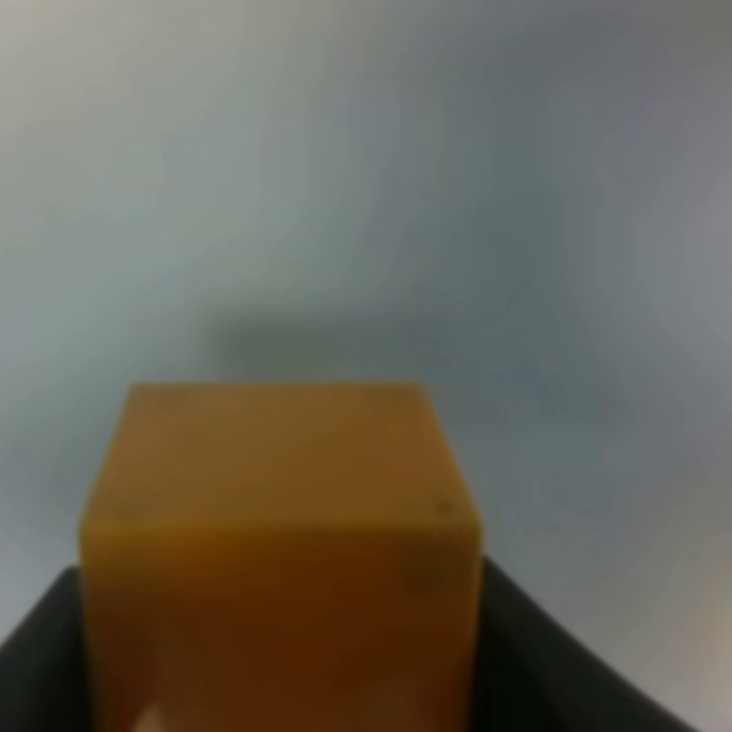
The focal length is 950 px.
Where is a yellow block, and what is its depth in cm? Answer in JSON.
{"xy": [282, 535], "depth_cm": 10.0}
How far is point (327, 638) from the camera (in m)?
0.104
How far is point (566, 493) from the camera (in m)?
0.186
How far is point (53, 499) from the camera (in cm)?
17.8
